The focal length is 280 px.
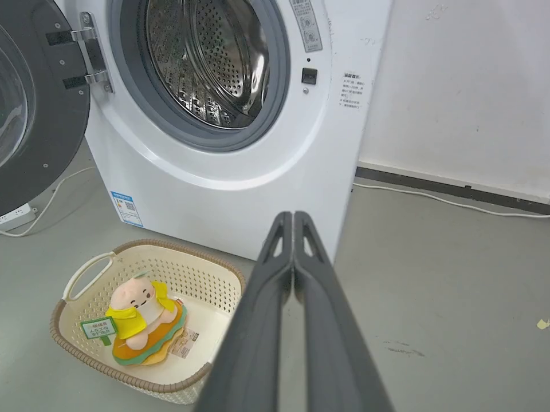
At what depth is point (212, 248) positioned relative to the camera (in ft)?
2.498

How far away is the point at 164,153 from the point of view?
61.7cm

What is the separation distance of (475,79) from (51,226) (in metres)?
1.310

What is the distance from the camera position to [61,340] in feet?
1.421

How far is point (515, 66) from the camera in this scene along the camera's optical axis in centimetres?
70.2

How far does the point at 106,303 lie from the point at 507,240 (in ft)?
3.524

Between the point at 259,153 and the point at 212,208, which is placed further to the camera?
the point at 212,208

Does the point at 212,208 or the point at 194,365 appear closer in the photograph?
the point at 194,365

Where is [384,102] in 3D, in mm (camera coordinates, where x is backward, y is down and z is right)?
(-874, -332, 349)

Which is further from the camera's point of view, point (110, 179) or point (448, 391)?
point (110, 179)

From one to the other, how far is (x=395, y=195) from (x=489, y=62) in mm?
471

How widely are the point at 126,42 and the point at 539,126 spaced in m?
1.074

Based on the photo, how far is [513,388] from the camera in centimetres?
50.8

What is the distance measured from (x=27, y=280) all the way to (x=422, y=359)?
3.085 feet

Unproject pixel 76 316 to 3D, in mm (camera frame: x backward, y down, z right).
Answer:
(-507, 197, -354)

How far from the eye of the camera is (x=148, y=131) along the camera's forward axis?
0.600 m

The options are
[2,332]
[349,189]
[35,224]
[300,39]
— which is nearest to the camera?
[300,39]

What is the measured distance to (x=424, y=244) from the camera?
2.656 ft

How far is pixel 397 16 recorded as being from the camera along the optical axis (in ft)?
2.398

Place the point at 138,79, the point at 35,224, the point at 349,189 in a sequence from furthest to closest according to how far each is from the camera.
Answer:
the point at 35,224
the point at 138,79
the point at 349,189

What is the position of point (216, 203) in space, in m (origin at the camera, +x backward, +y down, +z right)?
(-0.629, -0.007, -0.128)

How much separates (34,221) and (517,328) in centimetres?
133.9

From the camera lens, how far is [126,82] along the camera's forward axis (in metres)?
0.543
